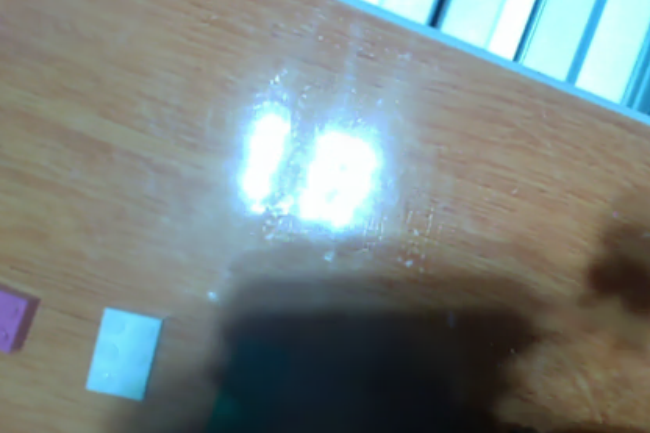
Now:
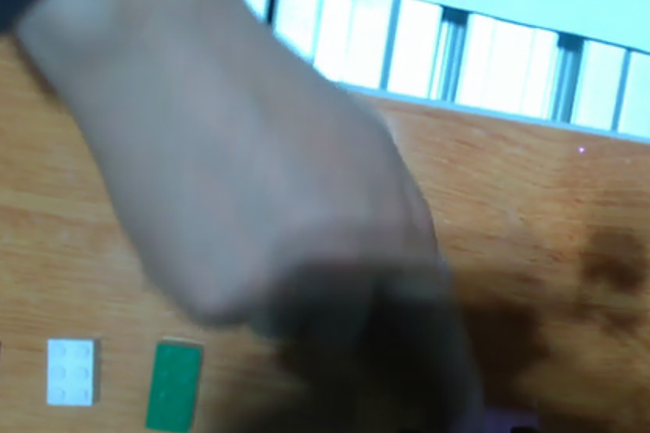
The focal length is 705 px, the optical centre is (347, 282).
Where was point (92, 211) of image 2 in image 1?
[189, 161]
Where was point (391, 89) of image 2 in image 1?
[580, 86]
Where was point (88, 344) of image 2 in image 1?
[154, 324]
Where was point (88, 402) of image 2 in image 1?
[137, 395]
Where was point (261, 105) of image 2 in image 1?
moved
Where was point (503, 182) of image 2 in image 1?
out of view
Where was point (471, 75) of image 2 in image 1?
out of view
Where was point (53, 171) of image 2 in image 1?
[152, 102]
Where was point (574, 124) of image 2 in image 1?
out of view
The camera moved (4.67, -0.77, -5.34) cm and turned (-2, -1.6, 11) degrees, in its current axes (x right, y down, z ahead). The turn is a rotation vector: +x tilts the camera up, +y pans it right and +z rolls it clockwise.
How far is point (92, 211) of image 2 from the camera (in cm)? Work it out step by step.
Match in image 1: (189, 161)
Lens distortion: small
Without the rotation = (189, 161) rotated by (2, 1.6, -11) degrees = (186, 167)
Parallax in x = 186 - 92 = 94 px
Pixels from centre = 186 - 347 = -161 px
Depth = (focal length * move right - pixels from centre * move ahead) / parallax = (705 * 4.67 - (-161) * (-5.34)) / 94 = (3292.35 - 859.74) / 94 = 2432.61 / 94 = 25.9 cm
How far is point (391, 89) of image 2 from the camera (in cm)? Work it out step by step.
Match in image 1: (580, 86)
Lens distortion: small
Without the rotation = (580, 86) rotated by (2, 1.6, -11) degrees = (560, 14)
Parallax in x = 560 - 391 = 169 px
Pixels from centre = 560 - 347 = 213 px
Depth = (focal length * move right - pixels from centre * move ahead) / parallax = (705 * 4.67 - 213 * (-5.34)) / 169 = (3292.35 - (-1137.42)) / 169 = 4429.77 / 169 = 26.2 cm
